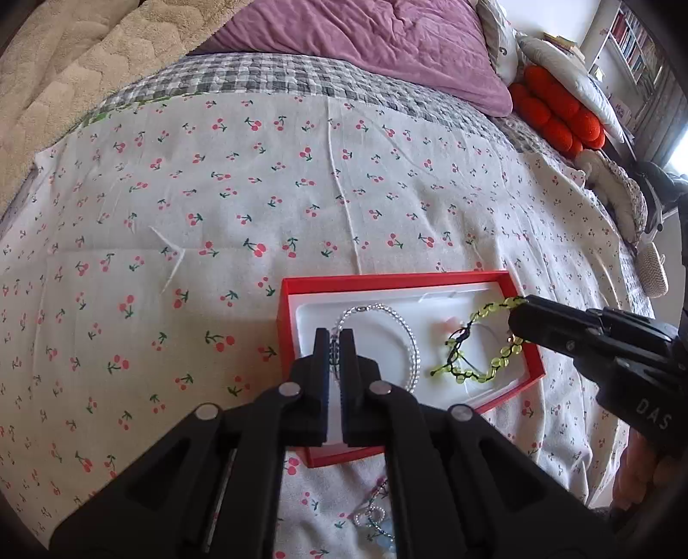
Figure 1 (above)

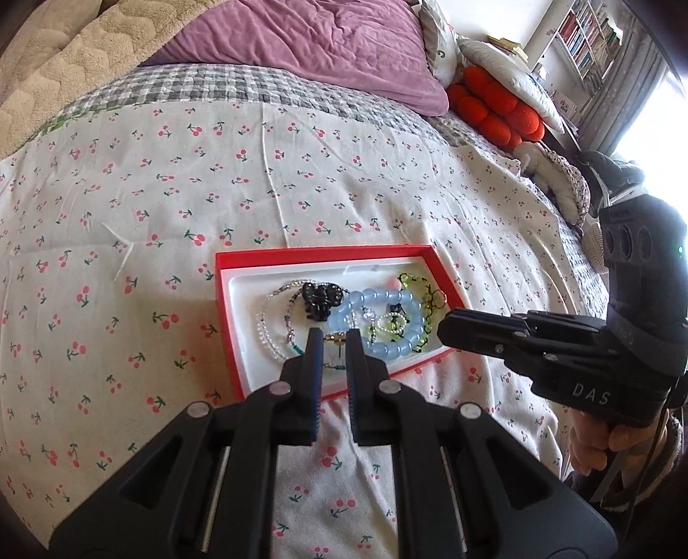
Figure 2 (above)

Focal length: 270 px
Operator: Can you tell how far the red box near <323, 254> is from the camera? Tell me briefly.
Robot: The red box near <323, 254> sits 17.6 centimetres from the camera.
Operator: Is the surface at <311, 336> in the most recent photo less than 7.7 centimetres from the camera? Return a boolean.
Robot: false
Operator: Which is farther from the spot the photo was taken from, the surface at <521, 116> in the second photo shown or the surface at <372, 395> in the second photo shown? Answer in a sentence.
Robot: Of the surface at <521, 116> in the second photo shown and the surface at <372, 395> in the second photo shown, the one sitting further away is the surface at <521, 116> in the second photo shown.
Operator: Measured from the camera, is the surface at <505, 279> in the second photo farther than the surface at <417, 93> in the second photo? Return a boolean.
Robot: false
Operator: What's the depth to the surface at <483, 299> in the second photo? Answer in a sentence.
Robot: Along the camera's viewing axis, the surface at <483, 299> in the second photo is 28.7 centimetres out.
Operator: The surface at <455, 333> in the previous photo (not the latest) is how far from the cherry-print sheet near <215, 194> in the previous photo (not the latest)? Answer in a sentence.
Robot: Measured point to point, the cherry-print sheet near <215, 194> in the previous photo (not the latest) and the surface at <455, 333> in the previous photo (not the latest) are 21.0 centimetres apart.
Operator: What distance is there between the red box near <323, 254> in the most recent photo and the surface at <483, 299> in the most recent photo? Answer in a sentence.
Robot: The distance from the red box near <323, 254> in the most recent photo to the surface at <483, 299> in the most recent photo is 22.6 centimetres.
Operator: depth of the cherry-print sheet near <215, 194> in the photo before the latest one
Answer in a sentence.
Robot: Along the camera's viewing axis, the cherry-print sheet near <215, 194> in the photo before the latest one is 19.6 centimetres out.
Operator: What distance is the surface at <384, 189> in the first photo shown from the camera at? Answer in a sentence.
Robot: The z-distance from the camera to the surface at <384, 189> in the first photo shown is 25.7 centimetres.
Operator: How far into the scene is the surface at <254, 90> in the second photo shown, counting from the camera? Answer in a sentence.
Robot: The surface at <254, 90> in the second photo shown lies at roughly 29.3 centimetres from the camera.
